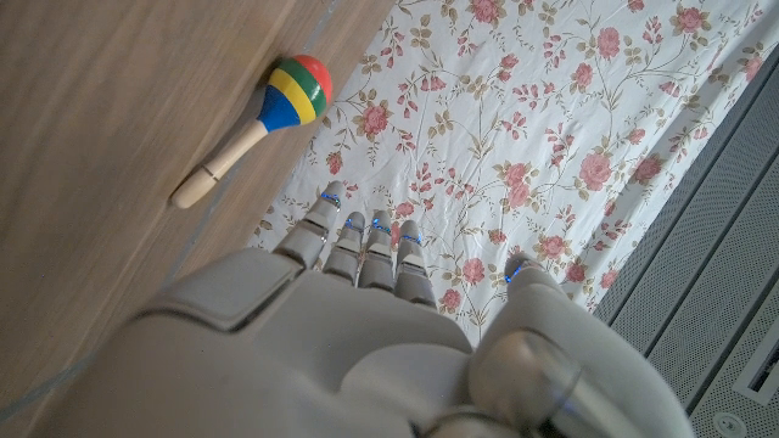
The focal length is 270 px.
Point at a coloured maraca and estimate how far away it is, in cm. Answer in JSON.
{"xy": [298, 89], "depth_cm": 25.5}
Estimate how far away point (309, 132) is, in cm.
50.1
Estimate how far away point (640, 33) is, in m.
0.634
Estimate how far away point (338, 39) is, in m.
0.391
